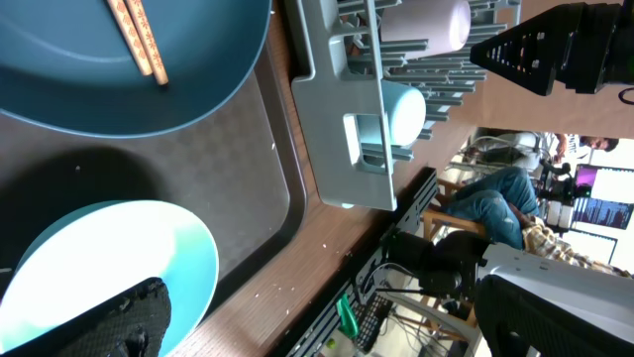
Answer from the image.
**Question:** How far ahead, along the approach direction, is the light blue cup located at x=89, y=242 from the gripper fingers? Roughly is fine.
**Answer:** 4 in.

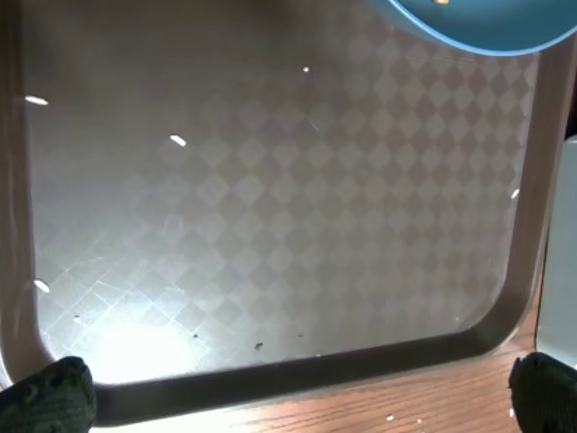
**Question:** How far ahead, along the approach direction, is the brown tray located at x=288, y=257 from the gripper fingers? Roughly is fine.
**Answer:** 5 in.

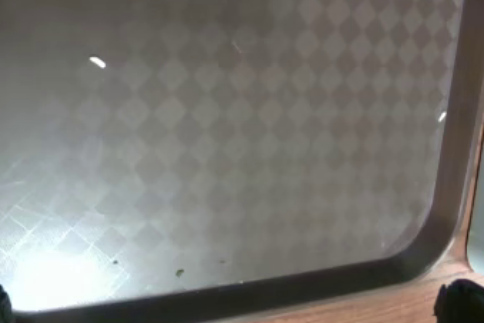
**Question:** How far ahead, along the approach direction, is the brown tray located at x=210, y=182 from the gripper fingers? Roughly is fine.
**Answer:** 5 in.

